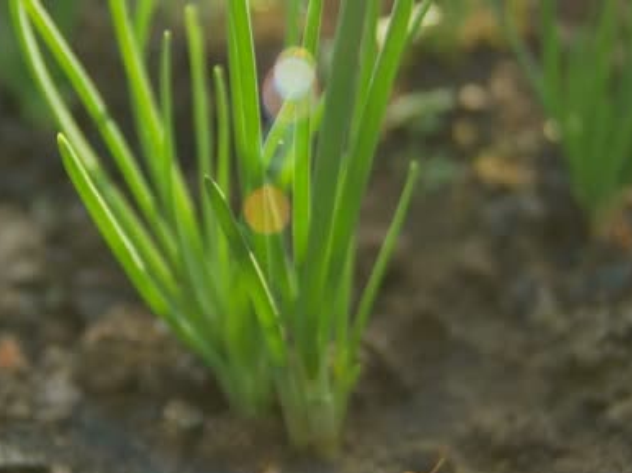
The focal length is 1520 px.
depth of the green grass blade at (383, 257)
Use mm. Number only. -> 465
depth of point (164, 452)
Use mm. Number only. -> 502
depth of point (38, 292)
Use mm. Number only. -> 578
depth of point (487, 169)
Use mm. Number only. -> 623
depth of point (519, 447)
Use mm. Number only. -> 496
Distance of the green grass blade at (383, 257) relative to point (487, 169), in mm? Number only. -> 172
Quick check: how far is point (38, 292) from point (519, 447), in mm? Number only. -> 194
